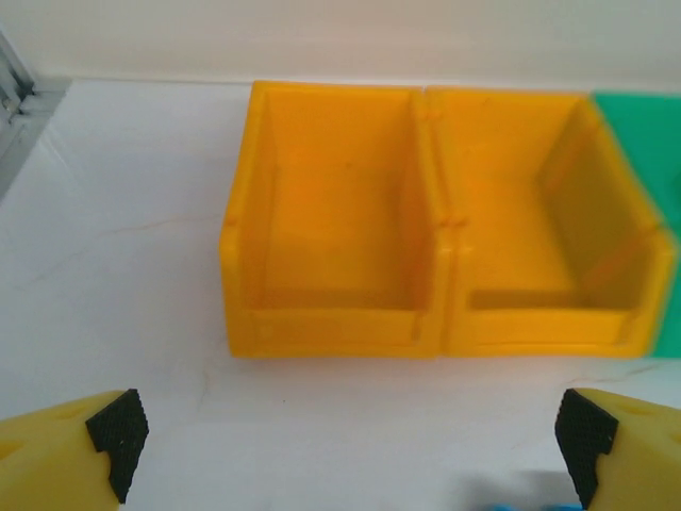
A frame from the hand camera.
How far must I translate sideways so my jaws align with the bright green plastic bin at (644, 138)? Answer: 9 inches to the right
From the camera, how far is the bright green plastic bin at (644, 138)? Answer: approx. 12 inches
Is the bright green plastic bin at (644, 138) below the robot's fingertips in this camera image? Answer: no
